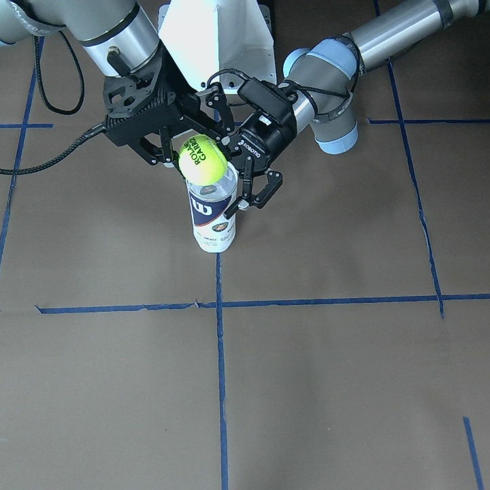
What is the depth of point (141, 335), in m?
0.808
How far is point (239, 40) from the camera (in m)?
1.025
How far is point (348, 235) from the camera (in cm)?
90.4
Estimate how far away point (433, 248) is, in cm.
89.4
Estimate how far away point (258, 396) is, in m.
0.774
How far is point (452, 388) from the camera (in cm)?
78.9
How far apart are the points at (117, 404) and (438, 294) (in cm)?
59.1
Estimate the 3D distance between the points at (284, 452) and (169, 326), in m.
0.280
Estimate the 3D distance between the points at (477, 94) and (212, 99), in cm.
76.6
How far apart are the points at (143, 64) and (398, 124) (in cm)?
67.4
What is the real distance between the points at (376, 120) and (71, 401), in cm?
80.9
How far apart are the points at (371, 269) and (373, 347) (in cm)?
14.8
